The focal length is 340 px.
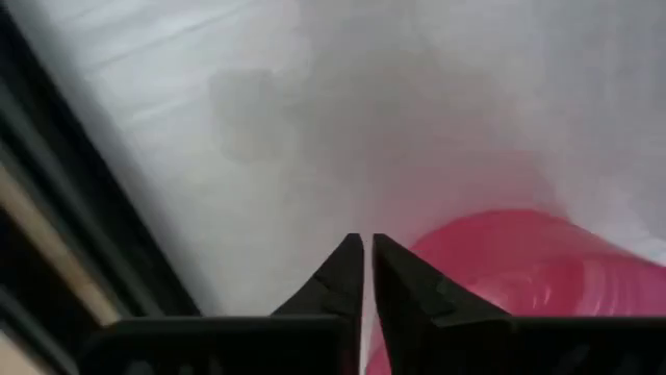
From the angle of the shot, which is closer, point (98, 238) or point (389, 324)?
point (389, 324)

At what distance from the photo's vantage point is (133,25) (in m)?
0.111

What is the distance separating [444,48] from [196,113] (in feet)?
0.305

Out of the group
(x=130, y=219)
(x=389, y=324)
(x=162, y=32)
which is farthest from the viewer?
(x=130, y=219)

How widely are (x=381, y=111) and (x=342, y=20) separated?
1.34 inches

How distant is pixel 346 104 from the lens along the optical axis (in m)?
0.125

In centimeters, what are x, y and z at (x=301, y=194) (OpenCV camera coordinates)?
(-1.4, 0.2, 14.0)

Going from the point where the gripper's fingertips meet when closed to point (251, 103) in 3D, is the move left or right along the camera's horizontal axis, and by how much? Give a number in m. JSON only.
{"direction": "left", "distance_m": 0.041}

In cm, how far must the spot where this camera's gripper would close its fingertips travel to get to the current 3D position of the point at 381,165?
3.9

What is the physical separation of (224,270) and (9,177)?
0.085 metres

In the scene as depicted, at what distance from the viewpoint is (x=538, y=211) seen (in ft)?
0.471

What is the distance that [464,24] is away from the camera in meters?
0.114

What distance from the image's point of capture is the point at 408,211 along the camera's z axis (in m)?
0.144

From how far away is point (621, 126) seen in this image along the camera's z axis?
12.8 centimetres

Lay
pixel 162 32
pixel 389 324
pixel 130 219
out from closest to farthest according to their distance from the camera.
pixel 389 324 < pixel 162 32 < pixel 130 219

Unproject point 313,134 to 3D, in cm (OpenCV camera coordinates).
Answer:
(-0.9, -2.1, 13.0)

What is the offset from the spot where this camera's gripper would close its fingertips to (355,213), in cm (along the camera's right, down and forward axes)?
(-0.2, -0.9, 3.4)

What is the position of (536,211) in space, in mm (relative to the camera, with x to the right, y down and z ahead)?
(86, 9, 143)

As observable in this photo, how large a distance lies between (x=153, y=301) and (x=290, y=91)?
10.6 cm

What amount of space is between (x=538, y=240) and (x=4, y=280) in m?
0.226

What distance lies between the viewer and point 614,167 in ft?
0.441

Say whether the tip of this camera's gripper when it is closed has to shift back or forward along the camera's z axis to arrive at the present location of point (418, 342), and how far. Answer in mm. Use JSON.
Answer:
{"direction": "back", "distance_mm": 46}

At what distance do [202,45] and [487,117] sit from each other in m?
0.106

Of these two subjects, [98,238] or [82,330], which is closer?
[98,238]

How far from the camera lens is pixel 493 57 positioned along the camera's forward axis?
118 mm

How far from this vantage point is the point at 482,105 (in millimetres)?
125
